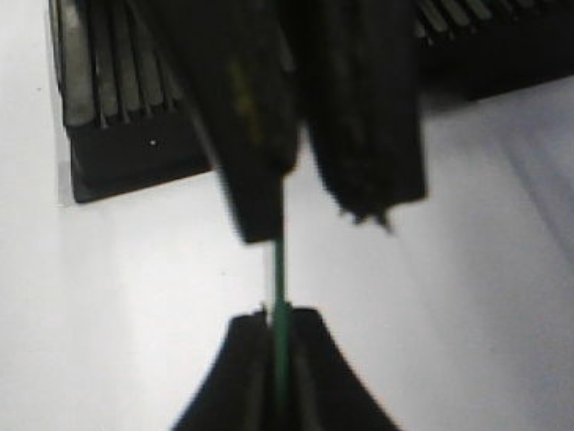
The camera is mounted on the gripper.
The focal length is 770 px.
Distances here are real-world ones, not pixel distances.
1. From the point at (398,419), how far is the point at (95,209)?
15.0 cm
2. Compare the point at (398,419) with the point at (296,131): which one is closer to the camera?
The point at (296,131)
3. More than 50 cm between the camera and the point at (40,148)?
No
